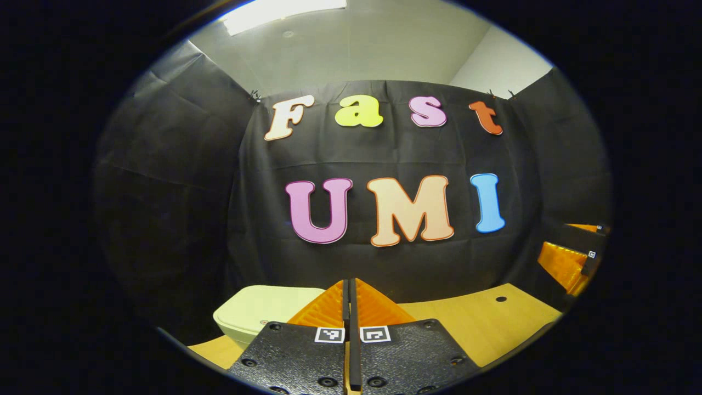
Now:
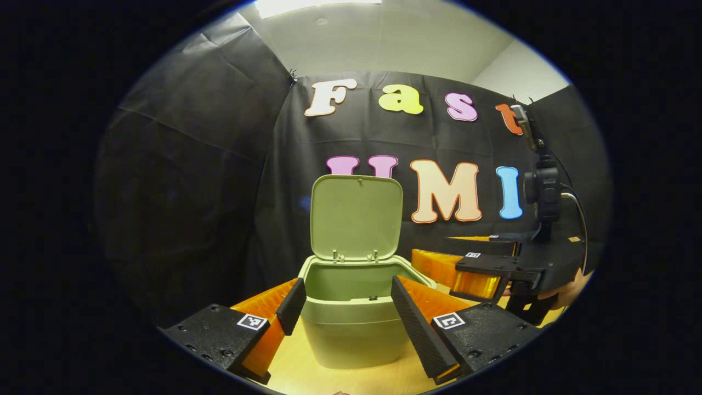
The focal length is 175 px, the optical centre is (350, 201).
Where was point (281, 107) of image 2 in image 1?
[244, 132]
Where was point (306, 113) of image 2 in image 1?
[266, 137]
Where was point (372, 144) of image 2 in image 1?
[326, 166]
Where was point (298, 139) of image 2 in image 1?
[260, 165]
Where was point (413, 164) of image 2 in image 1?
[371, 185]
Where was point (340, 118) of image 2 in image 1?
[296, 141]
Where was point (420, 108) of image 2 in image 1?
[379, 120]
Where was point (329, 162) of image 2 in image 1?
[287, 188]
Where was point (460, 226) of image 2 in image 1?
[429, 246]
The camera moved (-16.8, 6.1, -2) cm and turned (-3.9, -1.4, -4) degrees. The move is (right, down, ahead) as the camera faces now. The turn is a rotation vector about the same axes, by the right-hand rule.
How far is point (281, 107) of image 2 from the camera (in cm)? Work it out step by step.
Same point in image 1: (244, 132)
Lens distortion: too large to triangulate
Depth by eye ≈ 80.6 cm
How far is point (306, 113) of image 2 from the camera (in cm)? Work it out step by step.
Same point in image 1: (266, 137)
Lens distortion: too large to triangulate
Depth by eye ≈ 81.4 cm
